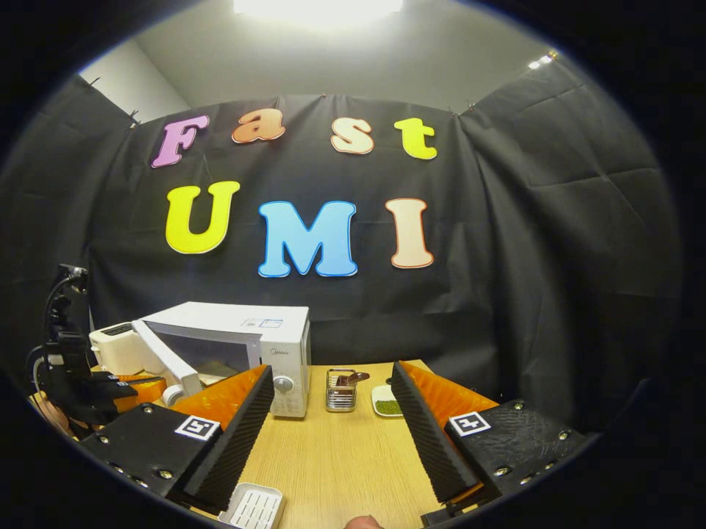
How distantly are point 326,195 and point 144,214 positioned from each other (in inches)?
30.76

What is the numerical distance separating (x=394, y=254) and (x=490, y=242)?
41.1 cm

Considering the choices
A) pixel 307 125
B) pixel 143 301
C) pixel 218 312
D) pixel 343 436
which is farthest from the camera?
pixel 307 125

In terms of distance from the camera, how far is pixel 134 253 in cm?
65.9

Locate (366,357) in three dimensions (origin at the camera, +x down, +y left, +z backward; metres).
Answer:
(0.379, -0.055, -0.789)

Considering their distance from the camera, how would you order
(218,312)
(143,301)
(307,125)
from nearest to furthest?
(218,312) < (143,301) < (307,125)

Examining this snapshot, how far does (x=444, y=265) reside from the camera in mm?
857

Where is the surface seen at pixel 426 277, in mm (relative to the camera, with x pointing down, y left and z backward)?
(53, -276, -845)

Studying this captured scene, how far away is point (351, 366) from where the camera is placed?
752mm

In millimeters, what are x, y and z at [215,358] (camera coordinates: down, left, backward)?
(256, 324, -454)

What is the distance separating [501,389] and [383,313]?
2.047 feet

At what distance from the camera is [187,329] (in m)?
0.396

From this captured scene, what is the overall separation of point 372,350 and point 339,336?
135 millimetres

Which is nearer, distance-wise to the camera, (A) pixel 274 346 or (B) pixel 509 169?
(A) pixel 274 346

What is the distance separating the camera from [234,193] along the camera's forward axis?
2.536 ft

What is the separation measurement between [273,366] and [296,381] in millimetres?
58

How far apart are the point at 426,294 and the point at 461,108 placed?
1193 mm

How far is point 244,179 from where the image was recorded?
78.1 cm

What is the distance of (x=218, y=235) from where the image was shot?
75.1 centimetres

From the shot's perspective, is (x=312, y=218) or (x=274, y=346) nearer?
(x=274, y=346)

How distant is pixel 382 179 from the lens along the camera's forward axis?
86.1 cm

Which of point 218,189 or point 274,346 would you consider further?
point 218,189

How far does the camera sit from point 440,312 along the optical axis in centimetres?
83.3
